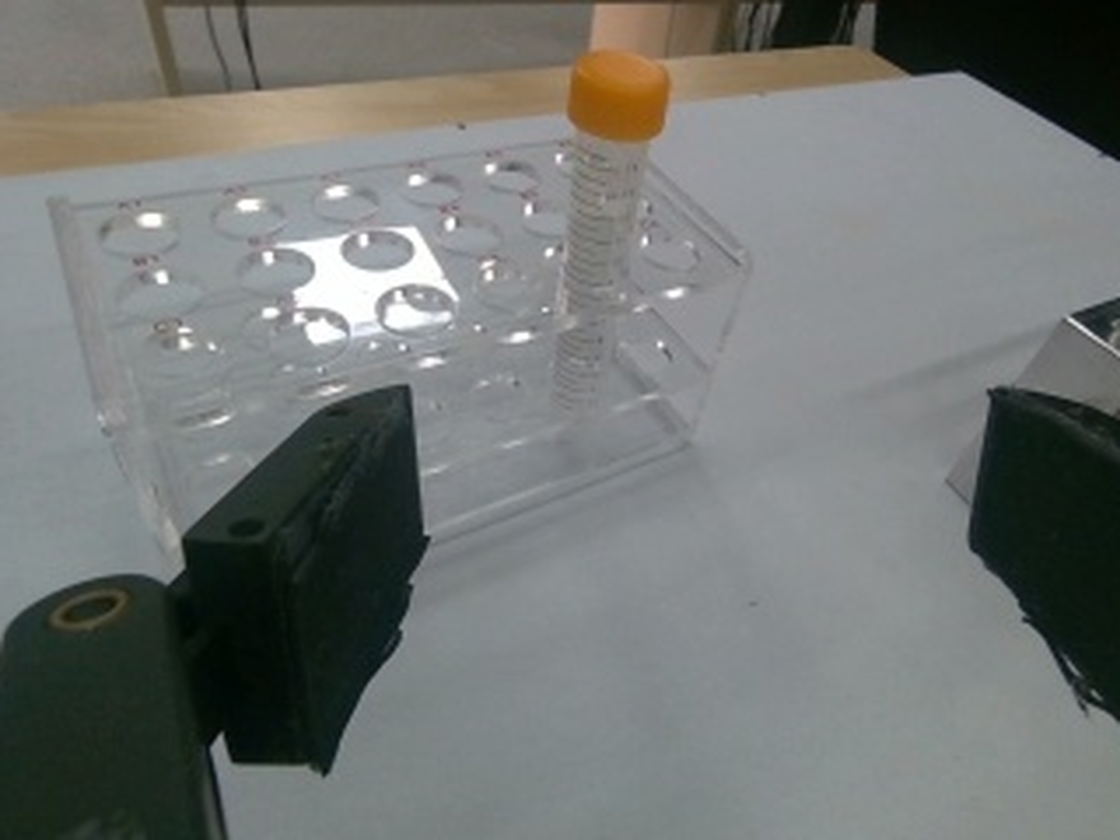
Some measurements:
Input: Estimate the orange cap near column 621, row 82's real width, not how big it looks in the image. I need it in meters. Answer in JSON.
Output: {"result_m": 0.019}
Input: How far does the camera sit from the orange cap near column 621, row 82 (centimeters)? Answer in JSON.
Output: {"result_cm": 15.2}
